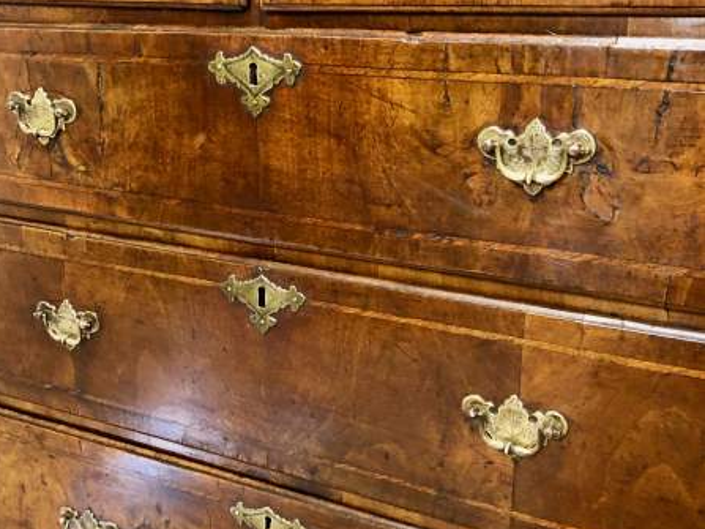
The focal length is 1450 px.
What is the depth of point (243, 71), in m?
1.248
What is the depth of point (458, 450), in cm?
126.2
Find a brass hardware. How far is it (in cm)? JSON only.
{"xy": [537, 153], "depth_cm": 114.4}
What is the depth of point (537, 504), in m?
1.242
